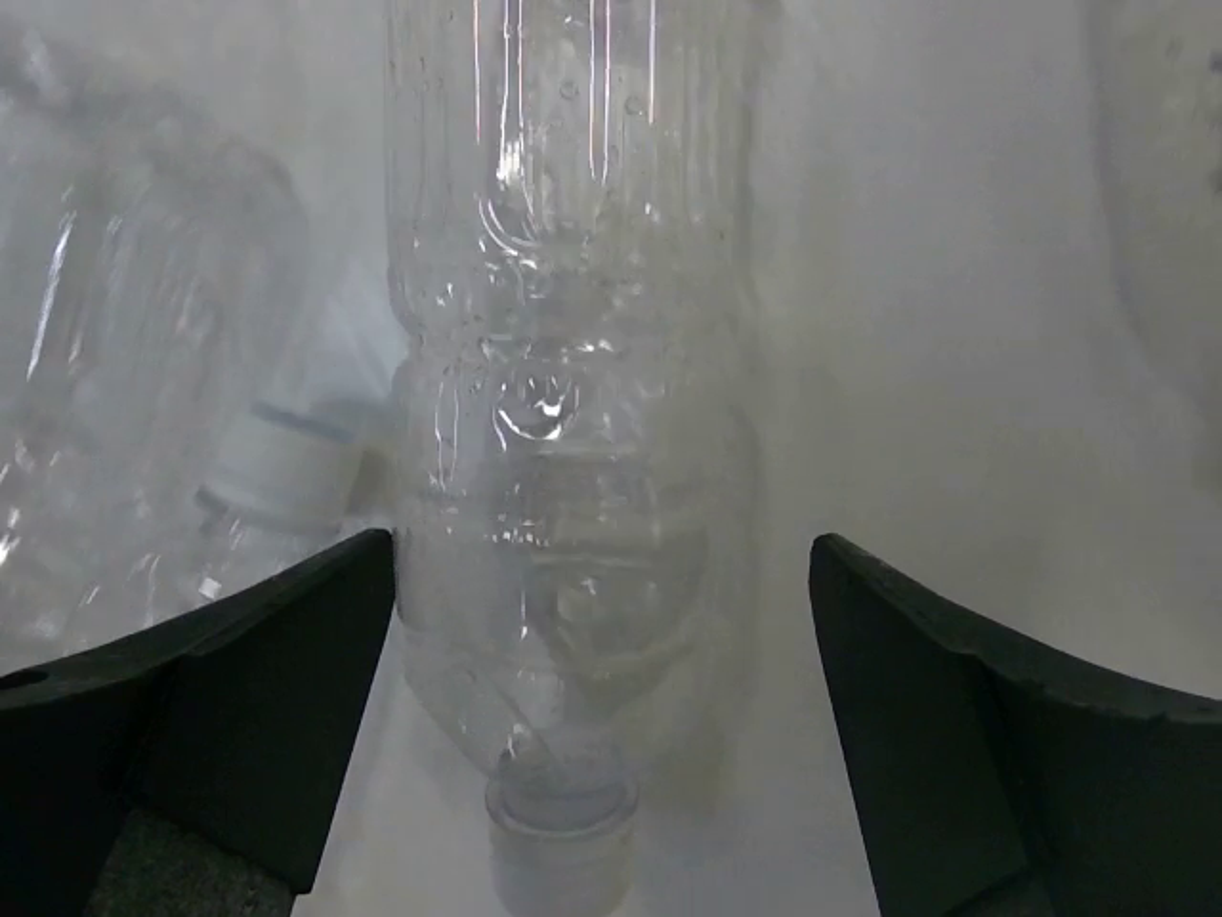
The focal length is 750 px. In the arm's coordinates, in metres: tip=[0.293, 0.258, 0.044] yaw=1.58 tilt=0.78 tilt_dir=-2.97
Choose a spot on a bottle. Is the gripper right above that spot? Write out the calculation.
Bottle: pixel (566, 142)
Where the gripper would land: (611, 534)
Offset right in the picture ≈ -0.011 m
Offset up in the picture ≈ 0.085 m
Picture right, in the arm's axes = (cos(yaw), sin(yaw)) = (cos(1.58), sin(1.58)) = (-0.009, 1.000)
Picture up, in the arm's axes = (-sin(yaw), cos(yaw)) = (-1.000, -0.009)
Move = offset right * picture right + offset up * picture up = -0.011 * (-0.009, 1.000) + 0.085 * (-1.000, -0.009) = (-0.085, -0.012) m
Target = tip + move = (0.293, 0.258) + (-0.085, -0.012) = (0.208, 0.246) m
Distance to move = sqrt((-0.085)^2 + (-0.012)^2) = 0.086 m
Lined up (within 0.02 m)? 0.086 >= 0.02, so no
